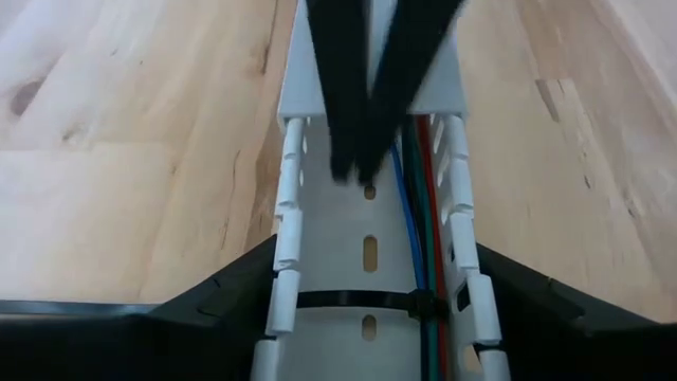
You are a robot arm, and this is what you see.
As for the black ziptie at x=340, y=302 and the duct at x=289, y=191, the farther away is the black ziptie.
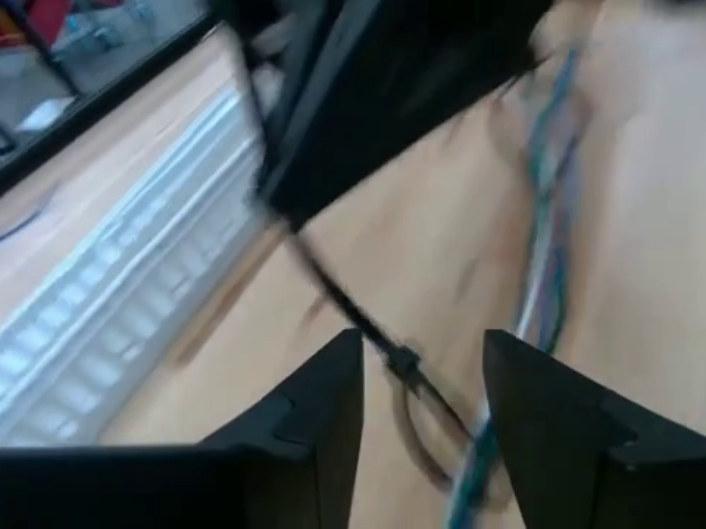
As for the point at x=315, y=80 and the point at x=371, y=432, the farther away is the point at x=371, y=432.
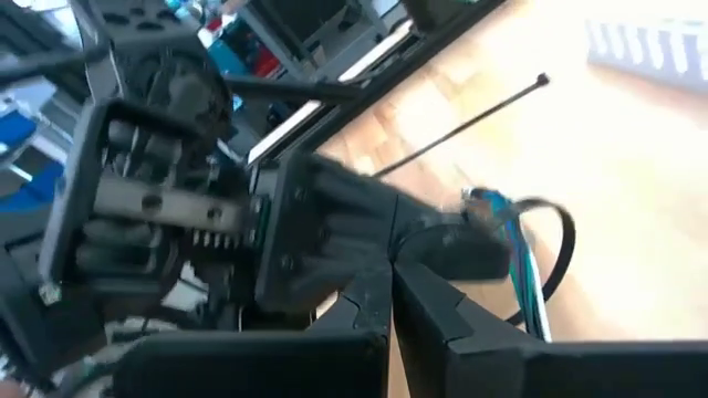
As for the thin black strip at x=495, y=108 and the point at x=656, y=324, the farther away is the thin black strip at x=495, y=108.
